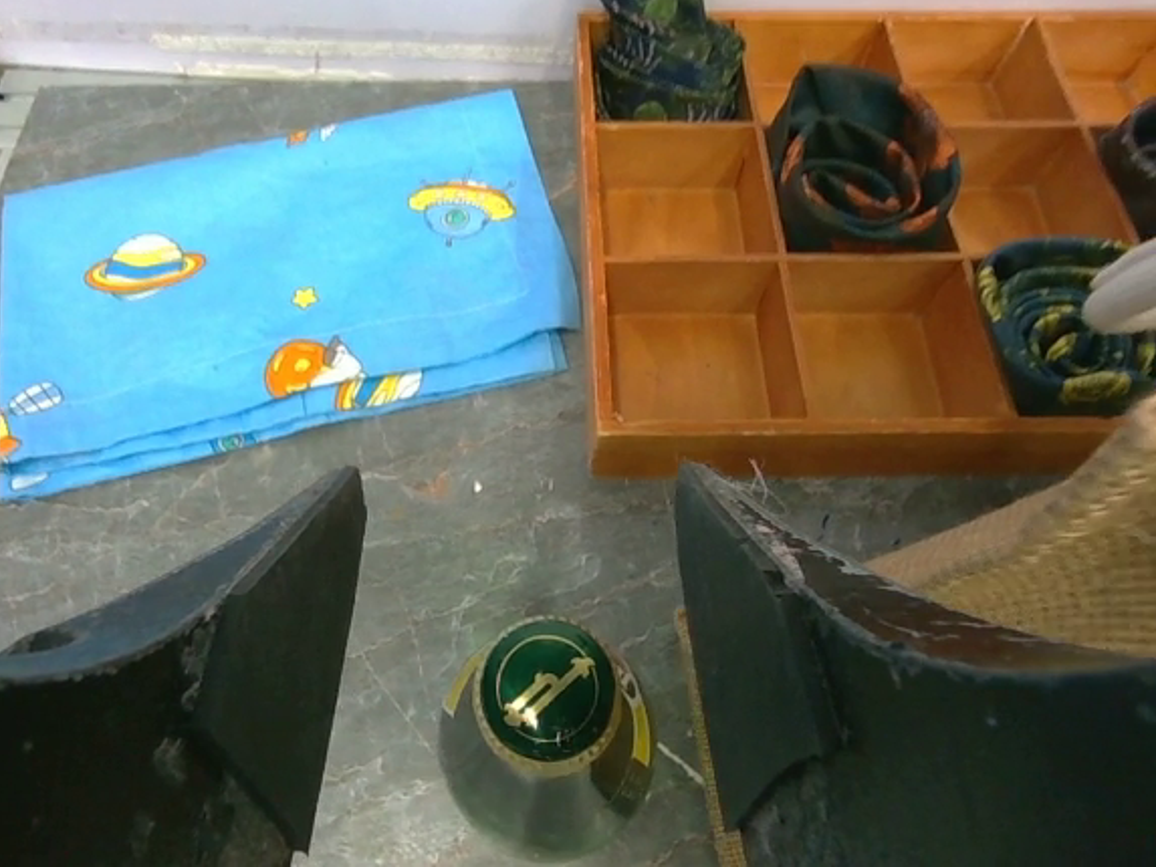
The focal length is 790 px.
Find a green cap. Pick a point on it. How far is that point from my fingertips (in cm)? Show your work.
Where the fingertips would meet: pixel (516, 483), depth: about 14.9 cm
Green cap: pixel (545, 686), depth: about 14.2 cm
Forward = object depth - fingertip depth = 14.2 - 14.9 = -0.7 cm
Right of the fingertips: about 0.5 cm
Down from the fingertips: about 3.6 cm
Distance = sqrt(forward^2 + right^2 + down^2) = sqrt((-0.7)^2 + 0.5^2 + 3.6^2) = 3.7 cm
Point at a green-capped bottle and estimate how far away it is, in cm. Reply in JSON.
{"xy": [545, 726], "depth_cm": 13.9}
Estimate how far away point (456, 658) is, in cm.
32.1
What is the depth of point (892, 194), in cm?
37.3
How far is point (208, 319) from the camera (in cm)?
38.6
